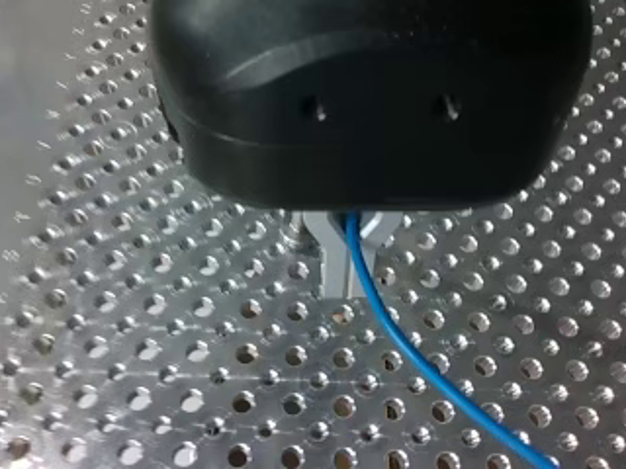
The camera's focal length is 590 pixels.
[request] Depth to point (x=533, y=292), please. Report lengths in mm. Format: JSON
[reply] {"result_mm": 272}
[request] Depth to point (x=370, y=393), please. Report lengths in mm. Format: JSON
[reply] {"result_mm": 239}
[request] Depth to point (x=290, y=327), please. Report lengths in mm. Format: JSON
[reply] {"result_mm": 251}
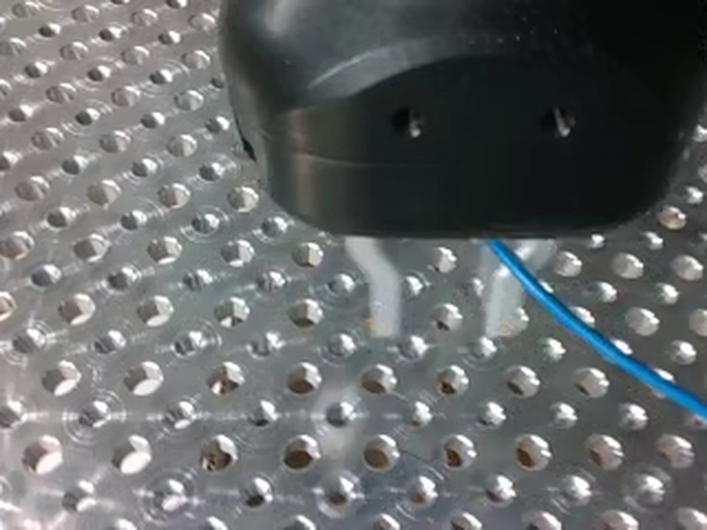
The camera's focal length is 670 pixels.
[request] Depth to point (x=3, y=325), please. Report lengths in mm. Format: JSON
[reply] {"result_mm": 181}
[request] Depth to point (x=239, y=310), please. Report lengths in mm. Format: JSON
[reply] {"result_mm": 189}
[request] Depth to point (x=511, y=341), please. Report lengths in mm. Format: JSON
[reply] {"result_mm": 190}
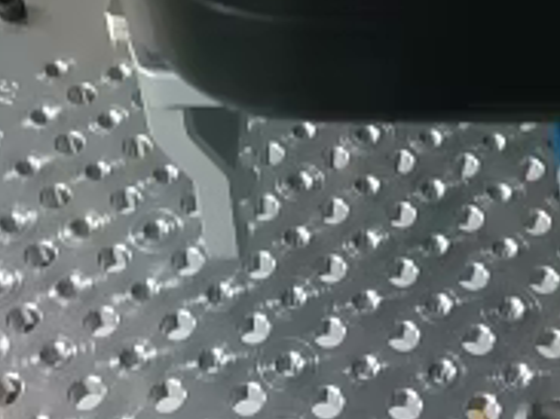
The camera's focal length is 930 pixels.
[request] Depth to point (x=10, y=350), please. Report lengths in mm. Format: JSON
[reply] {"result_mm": 245}
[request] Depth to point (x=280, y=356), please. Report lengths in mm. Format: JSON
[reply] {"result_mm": 244}
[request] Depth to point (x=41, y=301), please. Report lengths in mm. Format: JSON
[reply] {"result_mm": 253}
